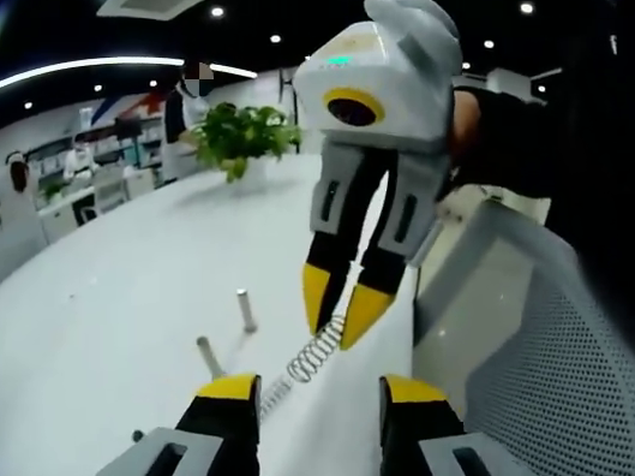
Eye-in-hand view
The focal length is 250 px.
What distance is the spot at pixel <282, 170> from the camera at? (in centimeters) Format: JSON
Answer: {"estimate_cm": 129.7}
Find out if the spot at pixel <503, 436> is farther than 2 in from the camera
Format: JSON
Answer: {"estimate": true}
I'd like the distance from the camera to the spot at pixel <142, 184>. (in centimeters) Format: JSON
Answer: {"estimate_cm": 254.8}
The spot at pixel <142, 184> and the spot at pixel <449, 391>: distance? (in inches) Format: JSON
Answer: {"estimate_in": 133.5}
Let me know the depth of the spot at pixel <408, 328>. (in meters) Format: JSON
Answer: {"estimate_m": 0.280}
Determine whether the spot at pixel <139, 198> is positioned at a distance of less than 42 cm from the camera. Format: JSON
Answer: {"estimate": false}
